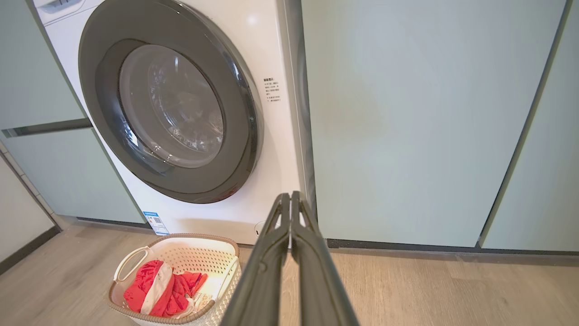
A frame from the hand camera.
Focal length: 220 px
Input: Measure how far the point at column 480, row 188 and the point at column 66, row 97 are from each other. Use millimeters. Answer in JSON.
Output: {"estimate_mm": 1078}
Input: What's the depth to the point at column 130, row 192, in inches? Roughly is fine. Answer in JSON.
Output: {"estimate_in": 29}
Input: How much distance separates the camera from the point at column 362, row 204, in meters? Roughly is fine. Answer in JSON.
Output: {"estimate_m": 0.55}
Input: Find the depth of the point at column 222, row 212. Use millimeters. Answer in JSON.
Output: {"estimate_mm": 672}
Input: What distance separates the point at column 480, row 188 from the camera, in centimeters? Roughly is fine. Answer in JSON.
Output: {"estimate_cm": 47}
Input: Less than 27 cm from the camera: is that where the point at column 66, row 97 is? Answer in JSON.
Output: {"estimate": false}
